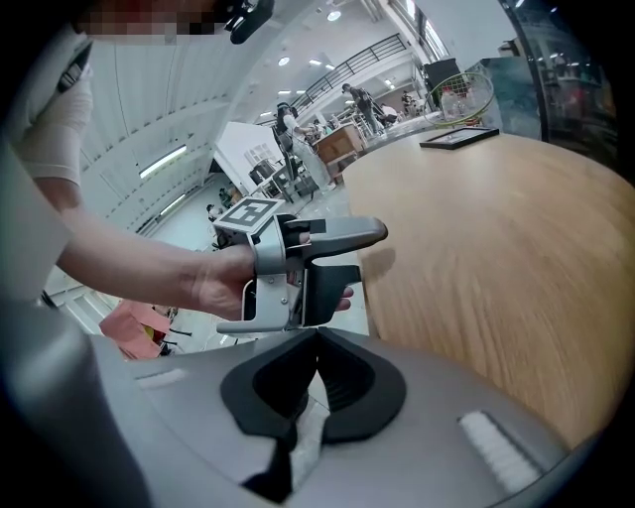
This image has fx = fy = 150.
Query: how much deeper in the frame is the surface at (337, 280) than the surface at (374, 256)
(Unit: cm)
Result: 2.7
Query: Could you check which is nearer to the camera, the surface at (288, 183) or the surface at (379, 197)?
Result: surface at (379, 197)
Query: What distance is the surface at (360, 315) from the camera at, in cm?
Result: 58.8
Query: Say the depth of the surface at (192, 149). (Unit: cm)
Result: 304.3
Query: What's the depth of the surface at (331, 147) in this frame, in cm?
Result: 198.0
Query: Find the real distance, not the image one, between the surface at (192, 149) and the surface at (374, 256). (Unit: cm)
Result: 549.6
